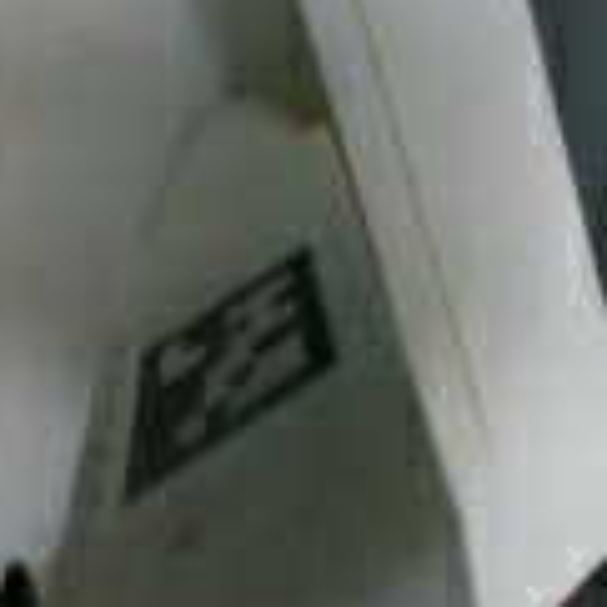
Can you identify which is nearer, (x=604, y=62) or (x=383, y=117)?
(x=383, y=117)

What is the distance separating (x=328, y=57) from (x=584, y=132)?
60 millimetres

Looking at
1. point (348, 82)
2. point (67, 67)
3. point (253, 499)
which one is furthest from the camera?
point (67, 67)

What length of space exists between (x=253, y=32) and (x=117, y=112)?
0.077ft

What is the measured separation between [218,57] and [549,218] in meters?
0.054

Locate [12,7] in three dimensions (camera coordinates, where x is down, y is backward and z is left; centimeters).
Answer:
(-2.6, -12.4, 4.6)

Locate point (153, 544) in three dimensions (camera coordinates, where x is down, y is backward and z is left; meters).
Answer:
(0.011, -0.066, 0.012)

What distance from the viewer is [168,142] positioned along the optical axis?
0.428 feet

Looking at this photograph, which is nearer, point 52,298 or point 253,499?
point 253,499

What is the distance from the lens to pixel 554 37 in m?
0.137

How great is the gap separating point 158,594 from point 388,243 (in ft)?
0.181

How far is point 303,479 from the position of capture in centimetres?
6.4

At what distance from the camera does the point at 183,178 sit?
12.7 centimetres

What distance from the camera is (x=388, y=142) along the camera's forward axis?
0.107 metres

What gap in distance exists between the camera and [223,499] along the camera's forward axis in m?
0.066

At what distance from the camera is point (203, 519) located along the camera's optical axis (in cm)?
6.6

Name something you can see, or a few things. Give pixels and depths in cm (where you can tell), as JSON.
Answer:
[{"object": "white tray", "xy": [428, 117], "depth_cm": 10.7}, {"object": "leg", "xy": [228, 368]}]

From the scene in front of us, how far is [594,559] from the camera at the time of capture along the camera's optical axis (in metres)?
0.124
